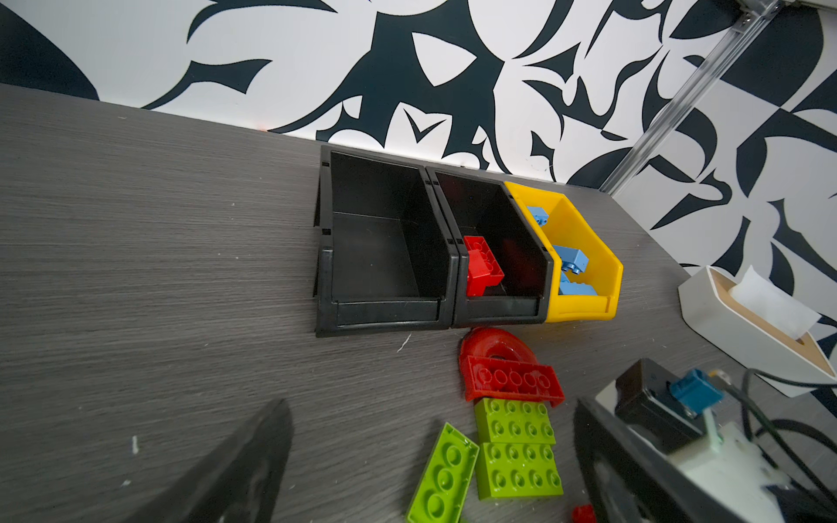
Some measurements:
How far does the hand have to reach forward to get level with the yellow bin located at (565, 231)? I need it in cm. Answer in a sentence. In the gripper's forward direction, the gap from the tips to the yellow bin located at (565, 231) measures 33.9 centimeters.
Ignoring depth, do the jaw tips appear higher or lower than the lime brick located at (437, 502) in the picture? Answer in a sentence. In the picture, the jaw tips appear higher than the lime brick located at (437, 502).
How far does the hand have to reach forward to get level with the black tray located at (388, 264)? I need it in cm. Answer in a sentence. In the gripper's forward direction, the gap from the tips to the black tray located at (388, 264) measures 23.5 centimeters.
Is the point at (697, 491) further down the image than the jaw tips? Yes.
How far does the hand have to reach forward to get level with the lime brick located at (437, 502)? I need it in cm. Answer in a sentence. In the gripper's forward direction, the gap from the tips to the lime brick located at (437, 502) measures 4.6 centimeters.
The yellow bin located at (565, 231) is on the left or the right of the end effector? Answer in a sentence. Measured against the claw, the yellow bin located at (565, 231) lies right.
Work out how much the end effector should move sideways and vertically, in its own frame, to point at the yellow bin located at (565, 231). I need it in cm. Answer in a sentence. To line the gripper up with the yellow bin located at (565, 231) in its own frame, it should move 20.8 centimeters right and 8.6 centimeters down.
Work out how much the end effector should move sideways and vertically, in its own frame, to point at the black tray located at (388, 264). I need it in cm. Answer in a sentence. In the gripper frame, pointing the fingers straight at the black tray located at (388, 264) calls for a shift of 4.3 centimeters left and 7.7 centimeters down.
